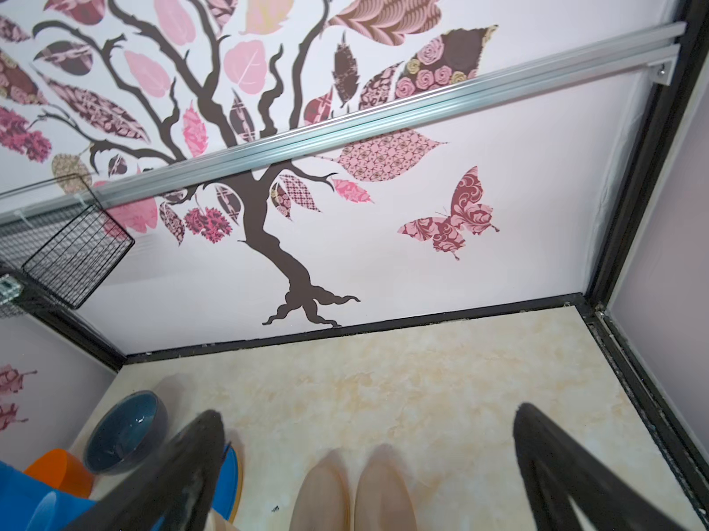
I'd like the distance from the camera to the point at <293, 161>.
about 49.3 centimetres
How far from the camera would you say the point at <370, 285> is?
about 66.2 centimetres
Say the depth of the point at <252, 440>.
about 59.1 centimetres
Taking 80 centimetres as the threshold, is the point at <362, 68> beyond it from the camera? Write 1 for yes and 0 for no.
0
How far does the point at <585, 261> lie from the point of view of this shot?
about 57.6 centimetres
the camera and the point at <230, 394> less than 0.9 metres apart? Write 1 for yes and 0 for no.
1
